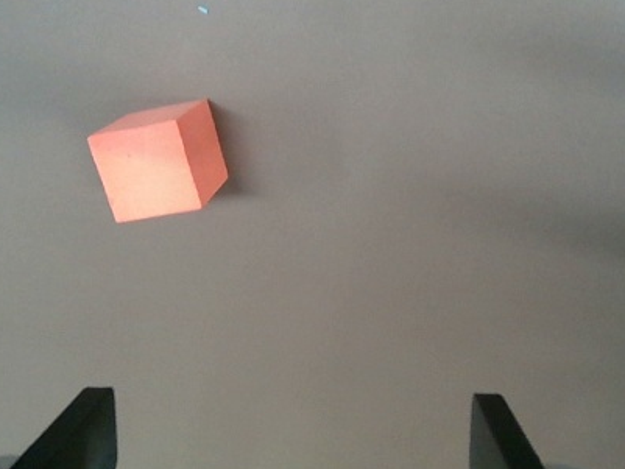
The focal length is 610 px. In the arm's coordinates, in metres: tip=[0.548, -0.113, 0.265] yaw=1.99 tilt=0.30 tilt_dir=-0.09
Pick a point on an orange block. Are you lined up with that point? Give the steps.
Orange block: pixel (159, 158)
Where the gripper would land: (374, 151)
Error right in the picture ≈ -0.129 m
Error up in the picture ≈ 0.010 m
Picture right, in the arm's axes = (cos(yaw), sin(yaw)) = (cos(1.99), sin(1.99)) = (-0.407, 0.913)
Picture up, in the arm's axes = (-sin(yaw), cos(yaw)) = (-0.913, -0.407)
Move = error right × picture right + error up × picture up = -0.129 × (-0.407, 0.913) + 0.010 × (-0.913, -0.407) = (0.043, -0.122) m
New position = tip + move = (0.548, -0.113) + (0.043, -0.122) = (0.591, -0.235) m
Distance to move = √(0.043² + (-0.122)²) = 0.129 m
Lined up (within 0.02 m)? 0.129 ≥ 0.02, so no
